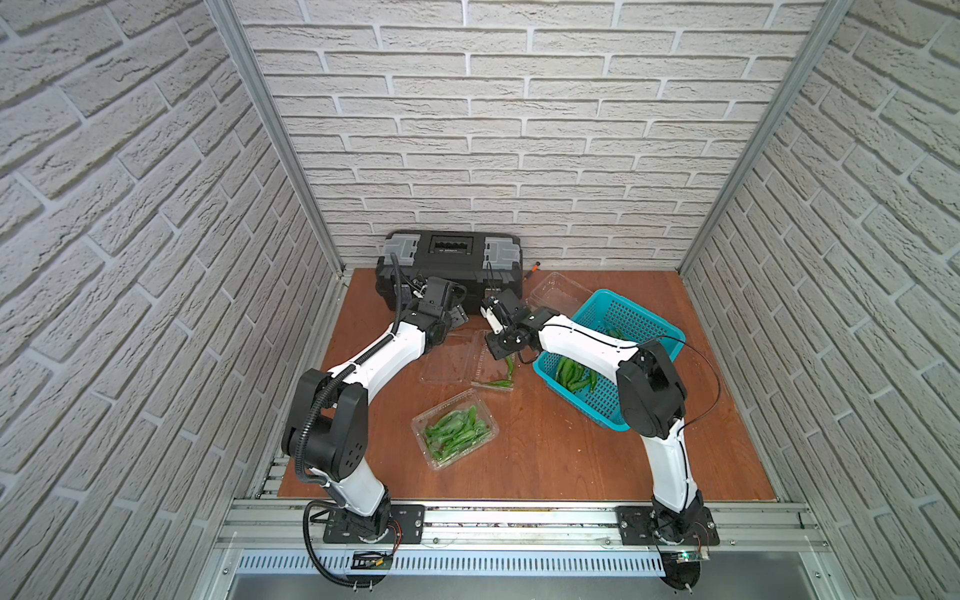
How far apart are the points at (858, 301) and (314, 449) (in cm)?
94.2
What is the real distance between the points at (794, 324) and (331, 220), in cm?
125.8
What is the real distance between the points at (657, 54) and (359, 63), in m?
0.649
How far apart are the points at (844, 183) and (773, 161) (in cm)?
22.4
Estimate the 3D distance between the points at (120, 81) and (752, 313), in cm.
133.2
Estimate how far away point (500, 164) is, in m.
0.986
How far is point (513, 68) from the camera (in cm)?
80.4
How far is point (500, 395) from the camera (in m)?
0.946
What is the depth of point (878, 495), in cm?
63.5
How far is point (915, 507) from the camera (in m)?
0.580
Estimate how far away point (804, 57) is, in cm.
76.4
